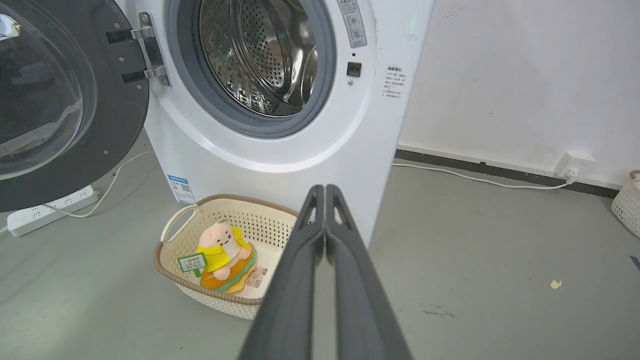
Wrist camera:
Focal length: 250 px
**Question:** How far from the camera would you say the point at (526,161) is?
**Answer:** Looks like 911 mm.

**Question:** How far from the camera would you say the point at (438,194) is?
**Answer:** Looks like 896 mm.

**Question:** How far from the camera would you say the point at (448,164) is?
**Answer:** Looks like 1006 mm.

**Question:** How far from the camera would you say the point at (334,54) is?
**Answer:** Looks like 406 mm.

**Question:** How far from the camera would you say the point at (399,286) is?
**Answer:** Looks like 615 mm.

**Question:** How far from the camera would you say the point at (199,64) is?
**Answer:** Looks like 534 mm.

